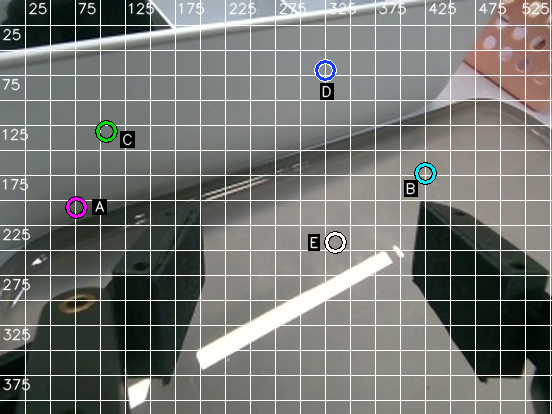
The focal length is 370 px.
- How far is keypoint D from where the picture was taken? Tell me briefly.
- The distance between the lens and keypoint D is 5.9 inches.
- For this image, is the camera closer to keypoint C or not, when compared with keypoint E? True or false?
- true
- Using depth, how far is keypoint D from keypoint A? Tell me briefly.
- distance from keypoint D to keypoint A is roughly 4.3 inches
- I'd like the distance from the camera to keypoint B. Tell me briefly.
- The z-distance from the camera to keypoint B is 8.0 inches.
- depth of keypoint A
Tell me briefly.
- Keypoint A has a depth from the camera of 5.4 inches.
